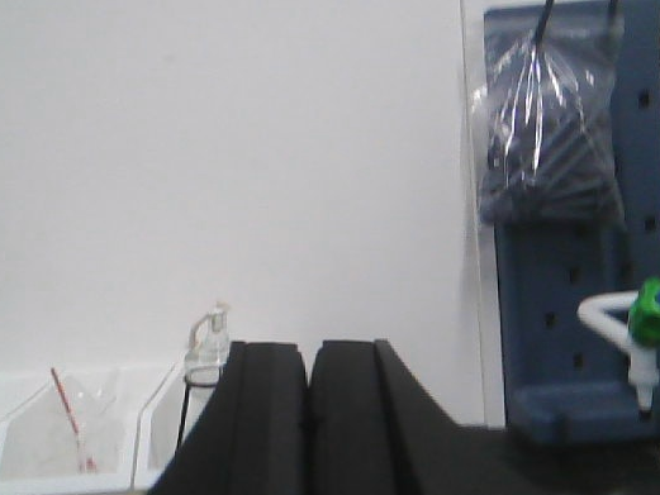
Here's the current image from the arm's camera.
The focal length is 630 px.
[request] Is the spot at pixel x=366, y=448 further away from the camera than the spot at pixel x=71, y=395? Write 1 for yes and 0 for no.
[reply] 0
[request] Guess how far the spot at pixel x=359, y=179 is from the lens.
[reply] 86 cm.
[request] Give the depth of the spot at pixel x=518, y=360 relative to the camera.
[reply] 86 cm.
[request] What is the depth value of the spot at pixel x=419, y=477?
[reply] 8 cm.
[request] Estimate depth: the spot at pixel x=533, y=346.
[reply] 86 cm.
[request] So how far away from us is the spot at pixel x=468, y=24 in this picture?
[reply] 85 cm.
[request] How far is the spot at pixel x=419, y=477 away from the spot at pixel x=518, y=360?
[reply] 83 cm.
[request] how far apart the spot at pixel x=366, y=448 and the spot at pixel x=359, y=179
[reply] 78 cm.
